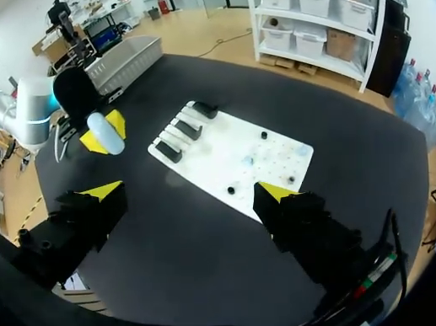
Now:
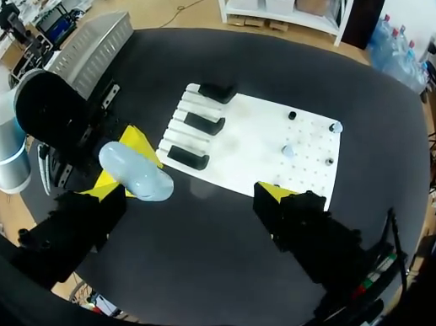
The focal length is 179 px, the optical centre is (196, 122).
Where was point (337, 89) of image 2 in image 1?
[320, 119]
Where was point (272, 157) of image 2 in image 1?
[237, 166]
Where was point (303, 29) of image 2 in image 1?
[330, 74]
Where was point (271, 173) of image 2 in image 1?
[233, 178]
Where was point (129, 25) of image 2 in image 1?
[160, 49]
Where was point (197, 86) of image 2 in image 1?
[193, 102]
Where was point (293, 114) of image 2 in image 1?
[265, 134]
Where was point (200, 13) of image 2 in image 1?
[236, 48]
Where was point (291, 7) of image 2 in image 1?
[320, 50]
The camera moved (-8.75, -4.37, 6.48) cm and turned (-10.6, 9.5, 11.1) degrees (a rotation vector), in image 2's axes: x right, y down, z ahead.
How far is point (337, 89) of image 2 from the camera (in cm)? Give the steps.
Match in image 1: (320, 119)
Lens distortion: too large to triangulate
Estimated depth ≈ 26.6 cm
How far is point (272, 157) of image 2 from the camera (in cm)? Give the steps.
Match in image 1: (237, 166)
Lens distortion: too large to triangulate
Estimated depth ≈ 24.8 cm
